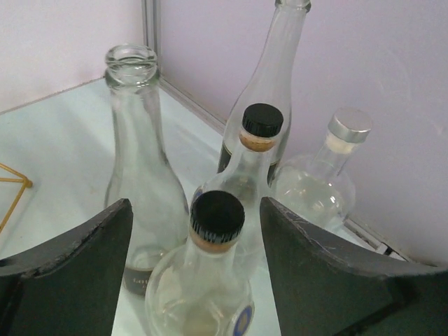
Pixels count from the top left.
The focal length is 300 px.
Query: What's the depth to the black-capped bottle located at x=217, y=219?
Result: 156 mm
Query: Would you say the spot at pixel x=229, y=80 lies more than 1000 mm from where the camera is? Return a boolean.
Result: false
Query: Nearer to camera: the spot at pixel x=388, y=68, or the spot at pixel x=329, y=104?
Result: the spot at pixel x=388, y=68
